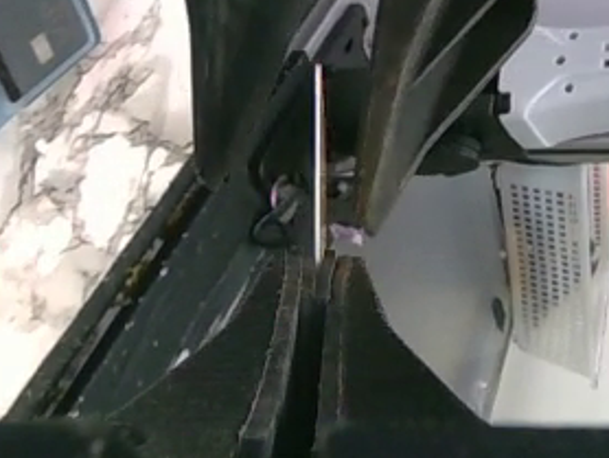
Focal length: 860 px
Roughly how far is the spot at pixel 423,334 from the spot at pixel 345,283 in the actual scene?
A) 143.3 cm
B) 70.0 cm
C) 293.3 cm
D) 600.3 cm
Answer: B
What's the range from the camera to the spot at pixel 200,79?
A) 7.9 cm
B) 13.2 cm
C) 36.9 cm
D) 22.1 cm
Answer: D
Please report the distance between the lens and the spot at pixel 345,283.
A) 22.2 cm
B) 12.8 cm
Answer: B
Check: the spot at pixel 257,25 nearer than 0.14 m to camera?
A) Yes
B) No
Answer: B
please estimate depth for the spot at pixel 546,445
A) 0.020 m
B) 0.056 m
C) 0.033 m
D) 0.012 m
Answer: C
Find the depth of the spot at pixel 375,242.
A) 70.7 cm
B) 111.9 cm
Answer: A
